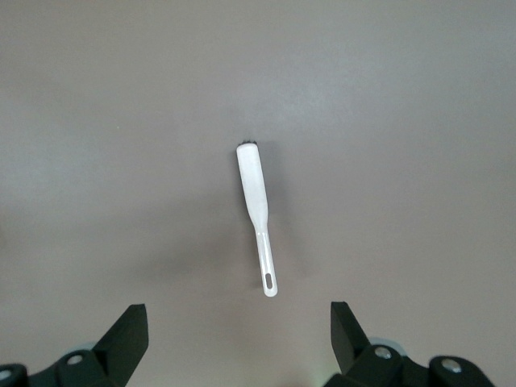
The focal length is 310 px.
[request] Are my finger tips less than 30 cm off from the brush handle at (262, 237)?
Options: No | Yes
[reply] No
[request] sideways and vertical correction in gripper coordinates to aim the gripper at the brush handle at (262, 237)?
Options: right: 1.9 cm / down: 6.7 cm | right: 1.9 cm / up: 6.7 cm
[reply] right: 1.9 cm / down: 6.7 cm
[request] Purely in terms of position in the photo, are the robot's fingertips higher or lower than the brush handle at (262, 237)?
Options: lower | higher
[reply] lower
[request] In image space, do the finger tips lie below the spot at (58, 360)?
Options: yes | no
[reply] no
